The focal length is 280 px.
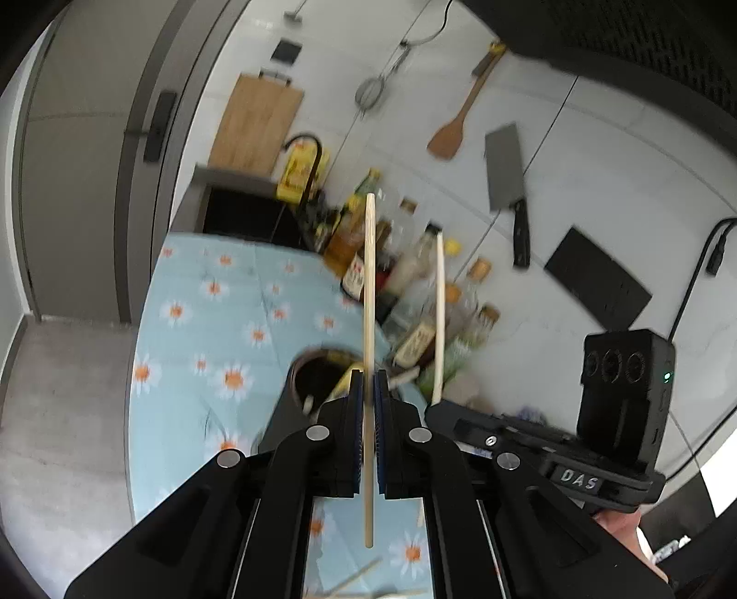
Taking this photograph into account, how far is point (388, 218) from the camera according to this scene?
58.2cm

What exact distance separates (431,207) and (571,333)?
40.7 cm

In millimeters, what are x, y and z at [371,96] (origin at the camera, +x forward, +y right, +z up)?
(773, 3, 716)

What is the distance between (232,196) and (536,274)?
965mm

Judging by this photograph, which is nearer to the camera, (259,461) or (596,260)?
(259,461)

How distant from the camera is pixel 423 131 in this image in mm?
639

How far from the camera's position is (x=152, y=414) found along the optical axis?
0.250m

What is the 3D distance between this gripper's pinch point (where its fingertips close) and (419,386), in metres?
0.406

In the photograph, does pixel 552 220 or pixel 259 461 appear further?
pixel 552 220

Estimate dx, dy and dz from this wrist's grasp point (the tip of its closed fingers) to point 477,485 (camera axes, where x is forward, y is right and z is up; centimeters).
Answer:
(-6.8, 2.9, -1.3)

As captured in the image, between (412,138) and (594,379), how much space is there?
28.92 inches

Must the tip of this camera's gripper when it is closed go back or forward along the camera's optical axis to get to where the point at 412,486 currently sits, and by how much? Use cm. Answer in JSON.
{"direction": "back", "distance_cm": 6.5}

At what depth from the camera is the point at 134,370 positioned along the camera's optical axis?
274 mm

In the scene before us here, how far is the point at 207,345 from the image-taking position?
0.372 m

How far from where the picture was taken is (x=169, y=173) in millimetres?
784

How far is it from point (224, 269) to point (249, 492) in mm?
549

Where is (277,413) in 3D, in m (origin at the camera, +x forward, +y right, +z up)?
(0.223, -0.079, -0.089)

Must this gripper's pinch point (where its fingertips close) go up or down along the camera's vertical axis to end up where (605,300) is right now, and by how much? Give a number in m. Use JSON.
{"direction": "up", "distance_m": 0.046}

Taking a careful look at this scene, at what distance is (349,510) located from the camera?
282 mm

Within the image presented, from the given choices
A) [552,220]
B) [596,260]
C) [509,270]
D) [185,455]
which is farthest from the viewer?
[509,270]

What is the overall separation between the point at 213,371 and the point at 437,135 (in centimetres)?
67.3

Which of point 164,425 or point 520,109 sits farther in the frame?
point 520,109

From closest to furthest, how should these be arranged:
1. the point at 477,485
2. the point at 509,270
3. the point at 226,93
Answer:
the point at 477,485
the point at 509,270
the point at 226,93

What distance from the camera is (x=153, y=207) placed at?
2.738 feet

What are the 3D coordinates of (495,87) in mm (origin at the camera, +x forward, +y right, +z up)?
(450, 283, 496)

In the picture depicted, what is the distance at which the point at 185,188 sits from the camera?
85.1cm

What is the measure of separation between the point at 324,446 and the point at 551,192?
498 millimetres
